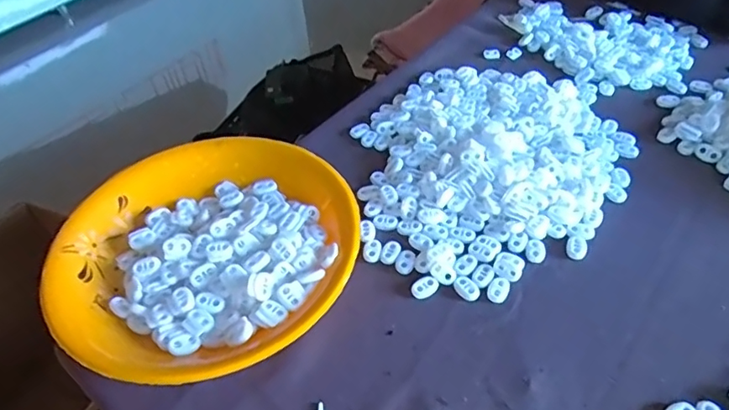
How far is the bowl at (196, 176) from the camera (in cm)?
43.8
